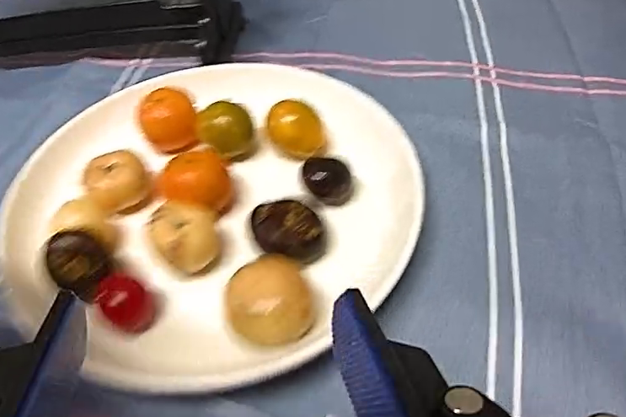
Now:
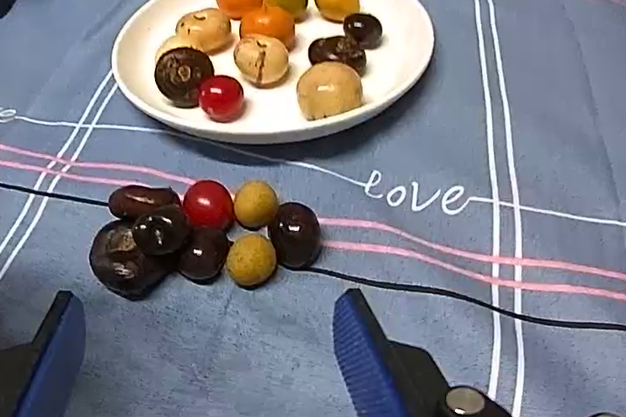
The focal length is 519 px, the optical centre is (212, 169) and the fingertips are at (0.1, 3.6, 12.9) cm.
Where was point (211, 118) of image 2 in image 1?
[112, 327]
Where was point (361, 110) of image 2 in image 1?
[309, 339]
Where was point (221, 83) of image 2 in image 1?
[122, 287]
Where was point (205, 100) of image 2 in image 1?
[103, 306]
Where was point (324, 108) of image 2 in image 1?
[259, 333]
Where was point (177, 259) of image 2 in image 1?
out of view
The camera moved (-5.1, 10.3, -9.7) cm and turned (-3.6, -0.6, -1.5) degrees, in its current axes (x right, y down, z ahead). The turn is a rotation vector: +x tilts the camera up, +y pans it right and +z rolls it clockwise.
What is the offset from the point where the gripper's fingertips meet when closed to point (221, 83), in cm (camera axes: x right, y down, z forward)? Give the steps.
Match in image 1: (122, 287)
Lens distortion: small
Corrected for the turn = (122, 287) rotated by (3.6, 0.6, 1.5) degrees = (126, 251)
Disparity in y = 251 - 83 = 168 px
Pixels from centre = 251 - 169 = 82 px
Depth = (focal length × move down - pixels from centre × move ahead) / disparity = (519 × 10.3 - 82 × (-9.7)) / 168 = (5345.7 - (-795.4)) / 168 = 6141.1 / 168 = 36.6 cm
Right of the camera = (x - centre x) × depth / focal length = (221 - 212) × 36.6 / 519 = 0.6 cm
Down from the camera = (y - centre y) × depth / focal length = (83 - 169) × 36.6 / 519 = -6.1 cm
Offset = (right, down, depth) - fingertips = (0.6, -6.1, 36.6) - (0.1, 3.6, 12.9) = (0.5, -9.7, 23.7) cm
Between the fingers? no
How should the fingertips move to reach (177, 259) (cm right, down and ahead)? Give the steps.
Match in image 1: out of view, so can't triangulate
Estimated depth ≈ 28.4 cm
Right of the camera = (x - centre x) × depth / focal length = (177 - 212) × 28.4 / 519 = -1.9 cm
Down from the camera = (y - centre y) × depth / focal length = (259 - 169) × 28.4 / 519 = 4.9 cm
Offset = (right, down, depth) - fingertips = (-1.9, 4.9, 28.4) - (0.1, 3.6, 12.9) = (-2.0, 1.3, 15.5) cm
Between the fingers? no
